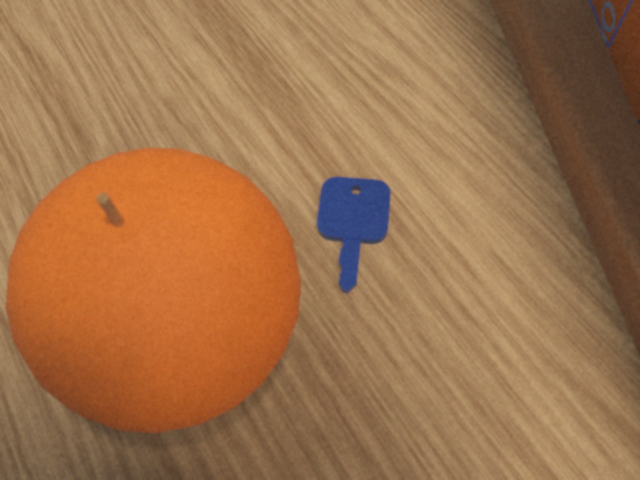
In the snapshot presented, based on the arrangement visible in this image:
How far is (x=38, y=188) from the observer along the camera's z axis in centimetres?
22.3

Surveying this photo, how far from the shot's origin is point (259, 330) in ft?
0.457

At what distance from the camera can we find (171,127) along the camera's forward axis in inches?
9.24

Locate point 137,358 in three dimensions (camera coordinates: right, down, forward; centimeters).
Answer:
(-3.9, 2.6, 12.7)

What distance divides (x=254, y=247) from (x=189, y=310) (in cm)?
2.2

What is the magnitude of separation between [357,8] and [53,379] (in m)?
0.203

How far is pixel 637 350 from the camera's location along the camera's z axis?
0.184m

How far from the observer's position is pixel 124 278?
0.415 ft

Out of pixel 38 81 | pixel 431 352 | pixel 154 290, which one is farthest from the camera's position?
pixel 38 81

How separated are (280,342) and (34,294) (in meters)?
0.058

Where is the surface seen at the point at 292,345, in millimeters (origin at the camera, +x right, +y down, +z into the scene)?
(-9, 34, 189)

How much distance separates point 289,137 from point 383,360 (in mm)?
95

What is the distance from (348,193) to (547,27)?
0.104 metres

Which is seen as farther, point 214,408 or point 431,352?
point 431,352

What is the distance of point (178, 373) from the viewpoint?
13.0cm

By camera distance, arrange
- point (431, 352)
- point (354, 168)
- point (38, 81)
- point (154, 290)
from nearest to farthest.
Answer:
point (154, 290) → point (431, 352) → point (354, 168) → point (38, 81)

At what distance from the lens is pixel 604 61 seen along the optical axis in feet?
0.720

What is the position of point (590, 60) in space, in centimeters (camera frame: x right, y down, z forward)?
(10.1, -6.7, 22.0)

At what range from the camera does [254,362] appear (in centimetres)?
14.2

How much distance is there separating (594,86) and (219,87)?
145 millimetres

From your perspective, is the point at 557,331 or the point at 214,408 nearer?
the point at 214,408

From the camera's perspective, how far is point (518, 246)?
203 mm
